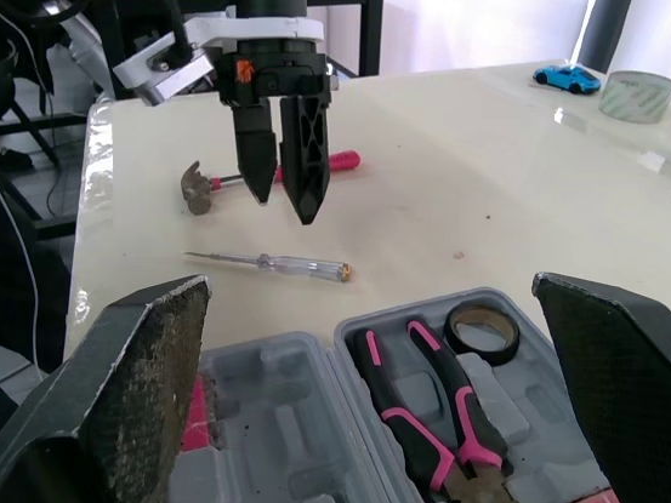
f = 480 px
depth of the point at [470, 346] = 28cm
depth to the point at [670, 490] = 6cm
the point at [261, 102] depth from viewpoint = 28cm
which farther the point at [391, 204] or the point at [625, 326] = The point at [391, 204]
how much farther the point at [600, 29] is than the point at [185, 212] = 39cm
